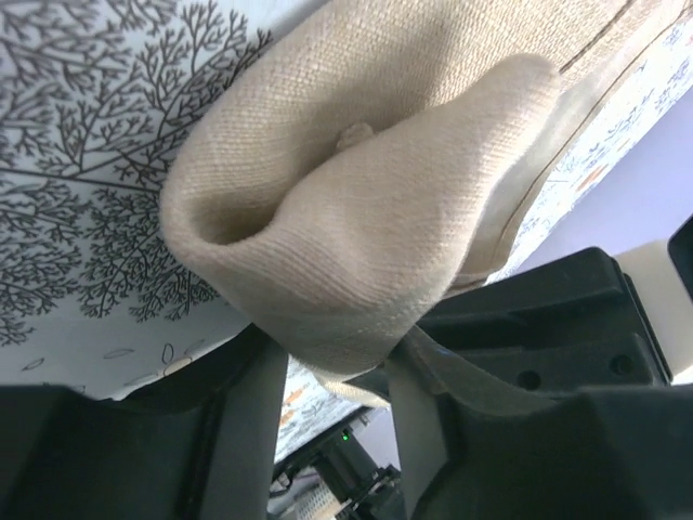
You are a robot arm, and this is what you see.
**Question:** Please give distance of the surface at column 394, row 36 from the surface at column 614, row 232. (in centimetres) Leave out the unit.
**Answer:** 61.1

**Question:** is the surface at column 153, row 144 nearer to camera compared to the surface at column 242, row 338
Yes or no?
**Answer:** yes

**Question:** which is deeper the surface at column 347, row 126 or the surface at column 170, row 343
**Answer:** surface at column 170, row 343

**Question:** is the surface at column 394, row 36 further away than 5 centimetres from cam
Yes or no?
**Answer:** yes

